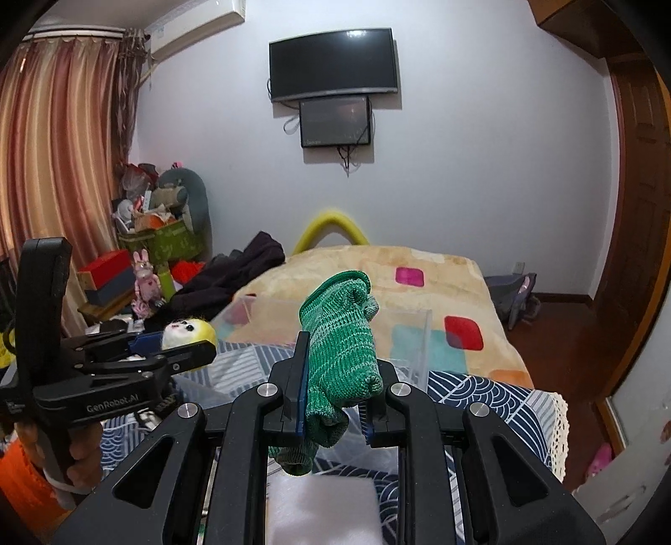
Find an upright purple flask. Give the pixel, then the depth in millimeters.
I don't see the upright purple flask anywhere in the frame.
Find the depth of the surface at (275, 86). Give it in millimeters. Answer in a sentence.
The depth of the surface at (275, 86) is 1197 millimetres.
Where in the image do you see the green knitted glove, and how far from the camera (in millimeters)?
(339, 348), 87 millimetres
